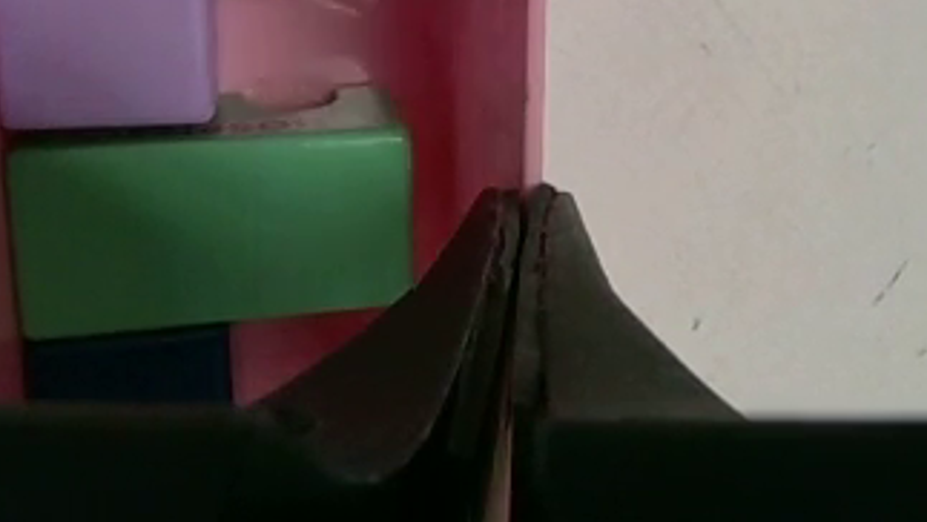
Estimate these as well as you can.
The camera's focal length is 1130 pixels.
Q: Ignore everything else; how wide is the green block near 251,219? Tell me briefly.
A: I'd estimate 0.029 metres.
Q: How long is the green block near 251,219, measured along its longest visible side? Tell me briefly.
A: Best guess, 0.054 metres.
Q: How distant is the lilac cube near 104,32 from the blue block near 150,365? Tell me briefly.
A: roughly 0.051 metres
